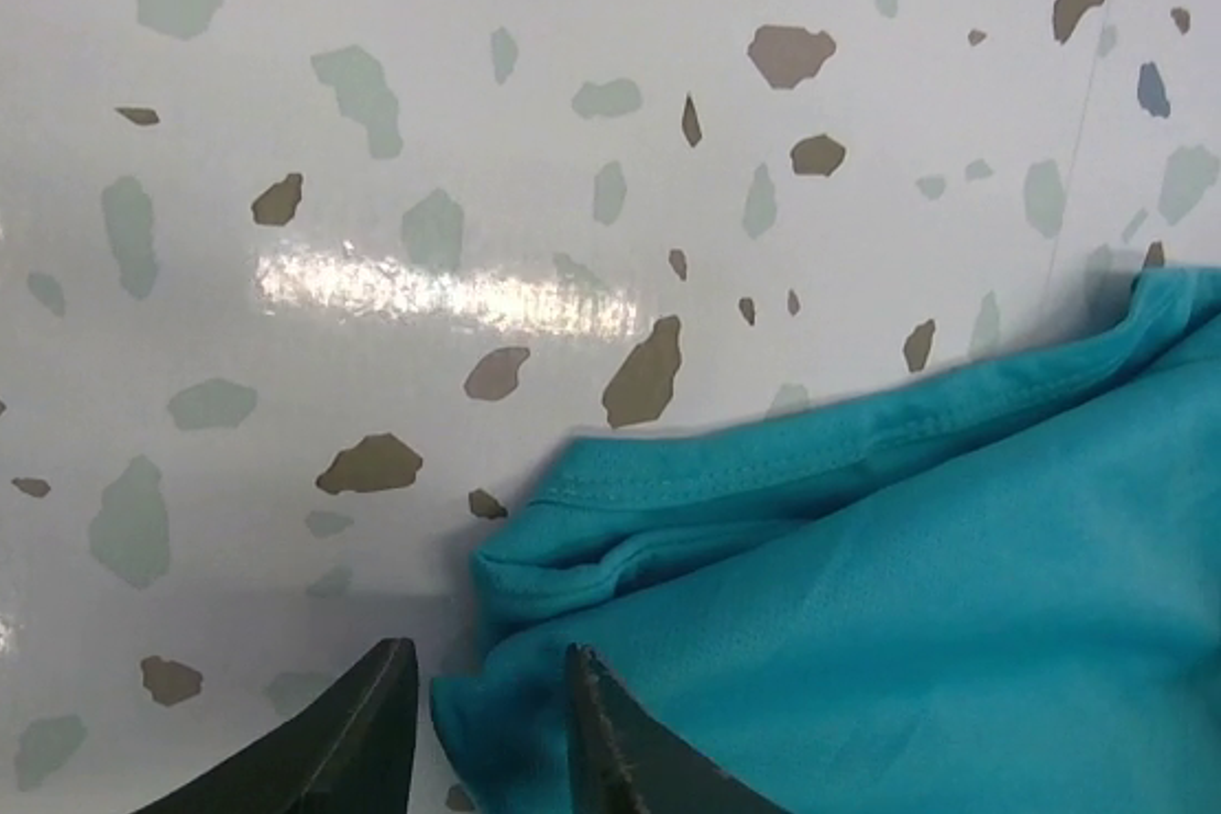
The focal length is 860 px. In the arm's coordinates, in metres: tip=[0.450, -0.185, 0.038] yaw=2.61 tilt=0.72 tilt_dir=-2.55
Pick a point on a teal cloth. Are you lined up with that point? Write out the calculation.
Teal cloth: at (925, 608)
Where the gripper would land if lowered straight down: (449, 618)
Error right in the picture: about 0.094 m
Error up in the picture: about 0.000 m
Picture right, in the arm's axes = (cos(yaw), sin(yaw)) = (cos(2.61), sin(2.61)) = (-0.862, 0.507)
Picture up, in the arm's axes = (-sin(yaw), cos(yaw)) = (-0.507, -0.862)
Move = error right * picture right + error up * picture up = 0.094 * (-0.862, 0.507) + 0.000 * (-0.507, -0.862) = (-0.081, 0.048) m
Goal = tip + move = (0.450, -0.185) + (-0.081, 0.048) = (0.369, -0.137) m
Distance to move = sqrt((-0.081)^2 + 0.048^2) = 0.094 m
Lined up (within 0.02 m)? 0.094 >= 0.02, so no
